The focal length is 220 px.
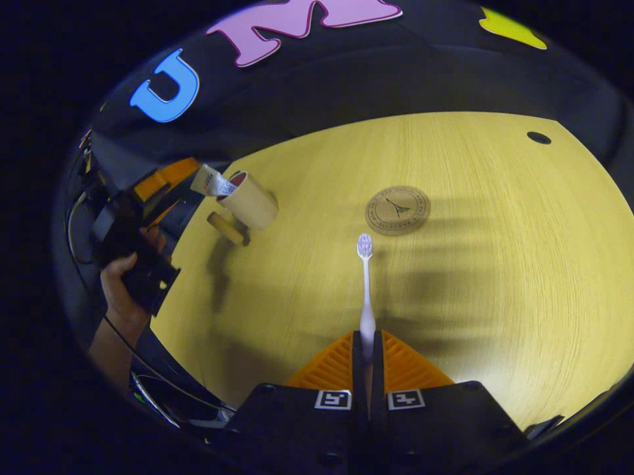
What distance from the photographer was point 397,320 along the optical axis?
19.9 cm

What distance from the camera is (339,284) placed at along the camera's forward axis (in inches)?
10.24

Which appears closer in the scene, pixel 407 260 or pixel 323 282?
pixel 407 260

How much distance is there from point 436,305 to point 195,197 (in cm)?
101.0

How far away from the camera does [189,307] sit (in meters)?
0.41

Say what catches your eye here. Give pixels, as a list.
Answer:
- trailing black cable (152, 369)

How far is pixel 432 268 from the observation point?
21.0 cm

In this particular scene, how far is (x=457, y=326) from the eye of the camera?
160mm

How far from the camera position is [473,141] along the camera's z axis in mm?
275

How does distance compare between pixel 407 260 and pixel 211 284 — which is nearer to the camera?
pixel 407 260

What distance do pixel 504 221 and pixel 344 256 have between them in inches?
8.68

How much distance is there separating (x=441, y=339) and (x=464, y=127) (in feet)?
1.46

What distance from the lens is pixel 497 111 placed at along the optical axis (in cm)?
27.2

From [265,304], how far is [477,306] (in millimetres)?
283

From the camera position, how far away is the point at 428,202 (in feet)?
0.84

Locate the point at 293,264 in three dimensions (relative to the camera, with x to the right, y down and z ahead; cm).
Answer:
(-3.6, 4.5, 31.7)

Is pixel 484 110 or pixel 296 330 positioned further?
pixel 484 110

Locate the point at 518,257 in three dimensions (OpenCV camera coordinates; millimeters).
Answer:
(221, 25, 155)
